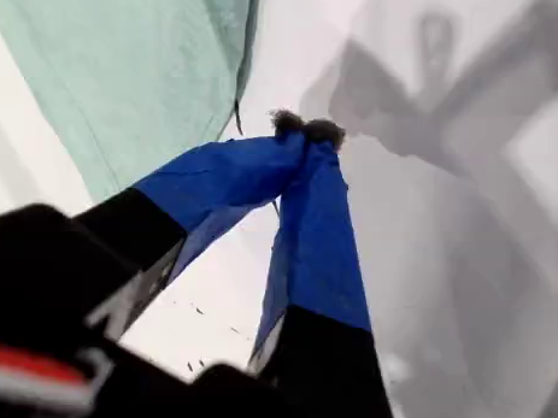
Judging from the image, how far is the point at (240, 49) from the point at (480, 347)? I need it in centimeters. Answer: Around 11.2 cm.
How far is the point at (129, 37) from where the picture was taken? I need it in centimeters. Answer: Around 22.1 cm.
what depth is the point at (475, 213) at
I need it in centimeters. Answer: Around 15.0 cm.
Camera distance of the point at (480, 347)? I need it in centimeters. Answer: Around 16.2 cm.
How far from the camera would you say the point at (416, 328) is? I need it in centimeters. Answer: Around 17.6 cm.
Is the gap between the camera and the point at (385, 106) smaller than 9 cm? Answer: No.
